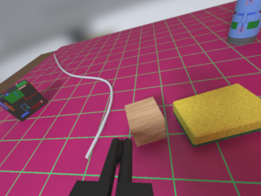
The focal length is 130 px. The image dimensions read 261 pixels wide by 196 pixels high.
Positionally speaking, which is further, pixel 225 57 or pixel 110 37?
pixel 110 37

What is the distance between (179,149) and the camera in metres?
0.156

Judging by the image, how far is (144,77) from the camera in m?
0.293

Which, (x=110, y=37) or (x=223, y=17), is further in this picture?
(x=110, y=37)

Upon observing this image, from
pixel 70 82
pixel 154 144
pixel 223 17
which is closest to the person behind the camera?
pixel 154 144

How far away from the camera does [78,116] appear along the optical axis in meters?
0.247

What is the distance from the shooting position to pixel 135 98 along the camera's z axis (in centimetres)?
24.7

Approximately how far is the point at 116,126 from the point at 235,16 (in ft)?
1.110

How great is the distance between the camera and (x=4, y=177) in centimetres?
18.4

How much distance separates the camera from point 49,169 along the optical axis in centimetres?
17.6

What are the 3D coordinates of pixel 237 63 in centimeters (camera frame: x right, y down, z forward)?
(20.7, -6.6, 24.9)

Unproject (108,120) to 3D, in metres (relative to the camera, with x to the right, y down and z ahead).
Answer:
(-0.039, 0.040, 0.220)

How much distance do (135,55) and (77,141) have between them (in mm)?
300

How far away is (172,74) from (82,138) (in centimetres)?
21.8

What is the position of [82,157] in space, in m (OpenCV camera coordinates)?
(-0.070, 0.087, 0.178)

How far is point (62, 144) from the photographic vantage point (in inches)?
8.09

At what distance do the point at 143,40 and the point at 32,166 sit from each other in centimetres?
47.9

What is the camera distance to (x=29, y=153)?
0.207m

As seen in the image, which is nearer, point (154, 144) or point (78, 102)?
point (154, 144)

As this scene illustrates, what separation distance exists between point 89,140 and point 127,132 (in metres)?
0.063

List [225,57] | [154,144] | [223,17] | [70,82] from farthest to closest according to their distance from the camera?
1. [223,17]
2. [70,82]
3. [225,57]
4. [154,144]

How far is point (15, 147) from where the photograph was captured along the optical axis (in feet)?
0.737

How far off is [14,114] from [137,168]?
288mm
